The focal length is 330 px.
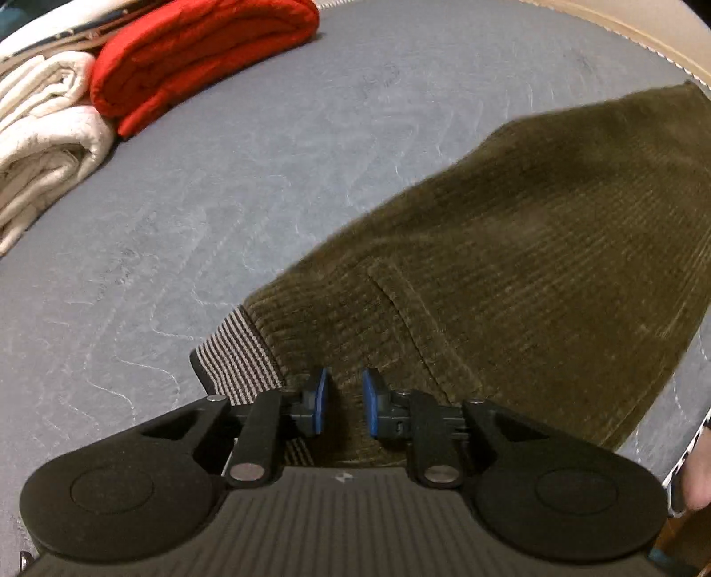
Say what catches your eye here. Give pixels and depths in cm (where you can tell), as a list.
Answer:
- mattress (222,187): 34.8 cm
- pants (511,275)

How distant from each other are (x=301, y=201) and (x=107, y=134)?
62.7 cm

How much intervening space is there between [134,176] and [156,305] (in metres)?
0.34

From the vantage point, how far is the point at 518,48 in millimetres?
434

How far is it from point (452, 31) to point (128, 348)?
81.2cm

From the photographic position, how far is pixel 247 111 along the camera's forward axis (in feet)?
1.52

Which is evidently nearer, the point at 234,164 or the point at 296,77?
the point at 234,164

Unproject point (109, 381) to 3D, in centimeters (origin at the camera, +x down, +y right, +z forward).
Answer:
(7.6, -21.9, 24.0)

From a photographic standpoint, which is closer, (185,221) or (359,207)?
(359,207)

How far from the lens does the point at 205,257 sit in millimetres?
291

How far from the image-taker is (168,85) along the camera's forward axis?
0.56 metres

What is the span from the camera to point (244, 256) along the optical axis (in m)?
0.28

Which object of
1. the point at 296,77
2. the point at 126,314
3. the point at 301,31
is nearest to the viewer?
the point at 126,314

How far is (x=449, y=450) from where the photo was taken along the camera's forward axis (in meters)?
0.07

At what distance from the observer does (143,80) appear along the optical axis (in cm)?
51.3

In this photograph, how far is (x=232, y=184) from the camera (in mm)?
346

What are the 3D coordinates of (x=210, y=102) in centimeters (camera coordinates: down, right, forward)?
(-40.2, -28.1, 55.2)

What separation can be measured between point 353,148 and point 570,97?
0.32 m
